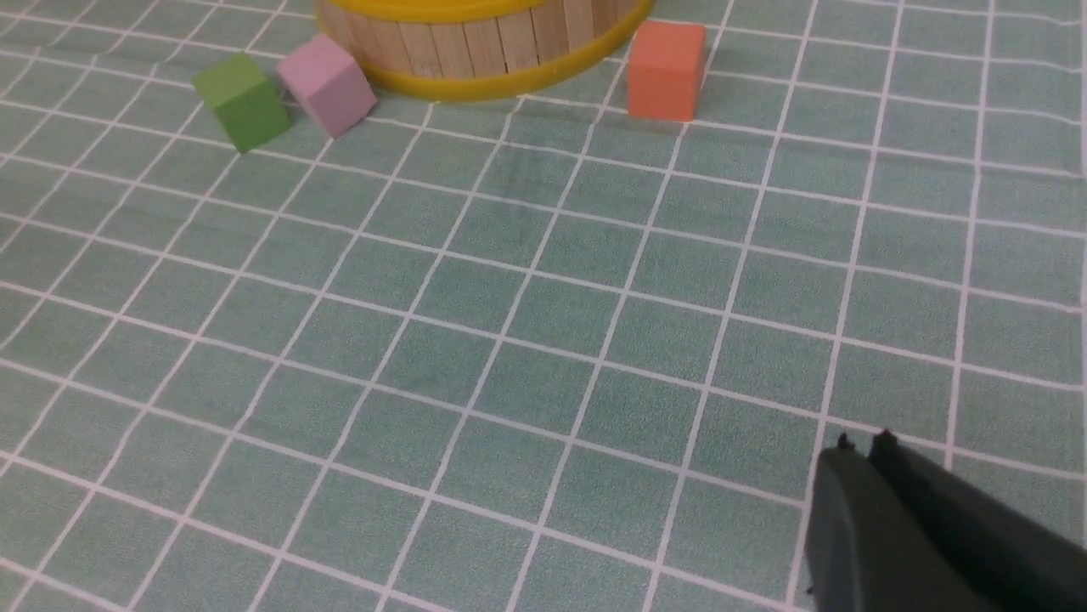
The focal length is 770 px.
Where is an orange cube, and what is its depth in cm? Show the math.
Pixel: (669, 43)
Endpoints: (628, 67), (702, 74)
Span in the image = √((702 - 628)² + (74 - 67)²) = 74 px
Actual span ≈ 3.9 cm
Distance from the camera = focal length × actual span / span in the image = 770 × 3.9 / 74 = 40.6 cm
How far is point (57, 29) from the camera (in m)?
0.58
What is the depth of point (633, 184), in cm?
40.6
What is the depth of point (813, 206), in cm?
38.3
